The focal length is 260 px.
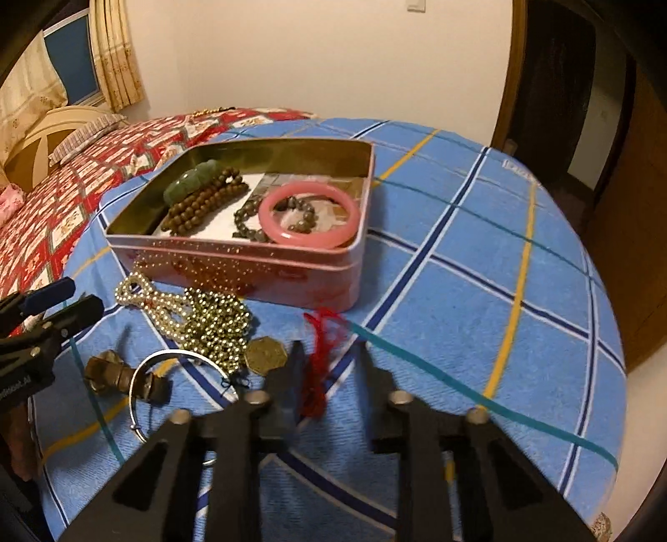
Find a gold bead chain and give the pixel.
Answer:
[217,325]

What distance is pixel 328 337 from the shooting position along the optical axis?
13.6cm

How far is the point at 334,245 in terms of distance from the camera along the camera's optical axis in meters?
0.170

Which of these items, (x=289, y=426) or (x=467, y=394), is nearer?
(x=289, y=426)

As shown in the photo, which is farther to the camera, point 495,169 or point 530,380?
point 495,169

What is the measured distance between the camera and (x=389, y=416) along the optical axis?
0.235 ft

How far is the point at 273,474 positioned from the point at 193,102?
8.241 ft

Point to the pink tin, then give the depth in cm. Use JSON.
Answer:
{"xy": [234, 267], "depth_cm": 13.1}

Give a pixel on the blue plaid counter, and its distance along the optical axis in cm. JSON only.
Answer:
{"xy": [479, 267], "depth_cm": 16.0}

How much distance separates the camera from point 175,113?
163.0 cm

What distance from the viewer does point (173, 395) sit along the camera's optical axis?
11.3cm

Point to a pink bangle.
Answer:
[308, 214]

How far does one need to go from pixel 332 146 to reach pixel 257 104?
1667 mm

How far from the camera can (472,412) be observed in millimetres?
65

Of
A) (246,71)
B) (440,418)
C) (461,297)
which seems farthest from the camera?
(246,71)

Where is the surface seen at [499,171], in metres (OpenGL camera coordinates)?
(0.214, 0.139, -0.239)

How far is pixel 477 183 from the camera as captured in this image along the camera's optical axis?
8.95 inches

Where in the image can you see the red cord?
(319, 362)

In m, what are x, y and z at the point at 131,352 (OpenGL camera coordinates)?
(-0.128, -0.045, -0.128)

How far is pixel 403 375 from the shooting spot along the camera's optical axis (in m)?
0.119

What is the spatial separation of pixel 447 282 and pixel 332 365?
0.091m

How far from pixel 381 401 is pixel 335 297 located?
0.067 metres
